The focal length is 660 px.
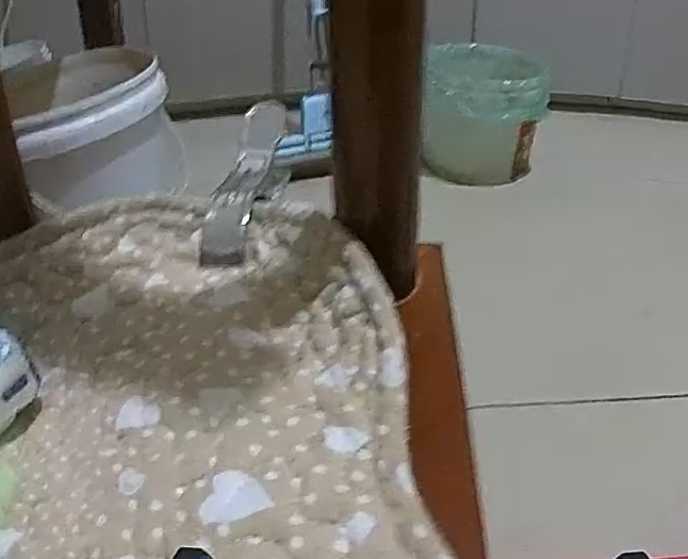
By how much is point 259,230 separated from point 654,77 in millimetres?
1518

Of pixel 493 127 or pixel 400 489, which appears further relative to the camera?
pixel 493 127

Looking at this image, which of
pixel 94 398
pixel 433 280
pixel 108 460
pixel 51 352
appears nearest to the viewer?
pixel 108 460

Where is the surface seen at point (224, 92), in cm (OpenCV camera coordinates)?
(-28.4, -44.4, 148.4)

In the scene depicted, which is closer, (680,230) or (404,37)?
(404,37)

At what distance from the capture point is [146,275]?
0.255 m

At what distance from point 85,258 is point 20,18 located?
4.557 ft

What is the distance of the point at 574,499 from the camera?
0.653 meters

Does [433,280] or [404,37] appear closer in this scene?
[404,37]

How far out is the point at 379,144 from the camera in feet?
0.693

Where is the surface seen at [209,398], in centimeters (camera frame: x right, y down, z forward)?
(-4.2, 3.6, 19.7)

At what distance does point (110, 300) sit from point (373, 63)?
0.437ft

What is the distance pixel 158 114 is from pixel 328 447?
77.5 centimetres

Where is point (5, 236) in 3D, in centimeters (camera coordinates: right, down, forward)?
(-14.1, -2.2, 24.8)

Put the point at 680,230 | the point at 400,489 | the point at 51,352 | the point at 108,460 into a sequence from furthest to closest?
the point at 680,230 → the point at 51,352 → the point at 108,460 → the point at 400,489

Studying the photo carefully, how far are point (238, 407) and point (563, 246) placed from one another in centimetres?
94.4

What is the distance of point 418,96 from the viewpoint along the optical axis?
0.207m

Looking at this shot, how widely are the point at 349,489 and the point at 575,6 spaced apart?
1478 mm

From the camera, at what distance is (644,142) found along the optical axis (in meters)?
1.400

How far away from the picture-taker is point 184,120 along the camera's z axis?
4.958 ft

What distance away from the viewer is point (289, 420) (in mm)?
187

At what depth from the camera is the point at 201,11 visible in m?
1.357

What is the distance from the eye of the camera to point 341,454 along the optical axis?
17.1 centimetres
